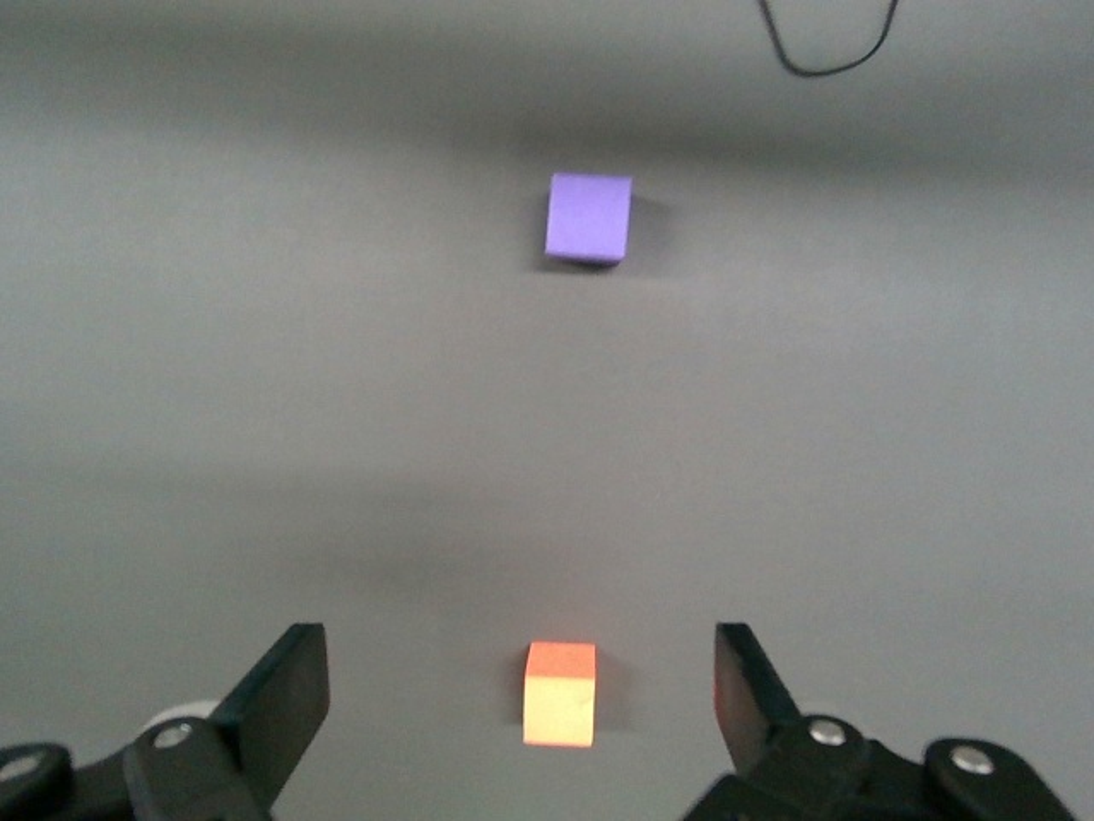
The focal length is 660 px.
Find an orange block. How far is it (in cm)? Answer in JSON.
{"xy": [559, 674], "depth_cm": 56.6}
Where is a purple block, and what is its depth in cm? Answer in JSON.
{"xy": [590, 206], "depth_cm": 50.6}
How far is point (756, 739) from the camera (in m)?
0.117
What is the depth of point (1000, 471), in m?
0.575
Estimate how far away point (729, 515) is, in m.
0.592
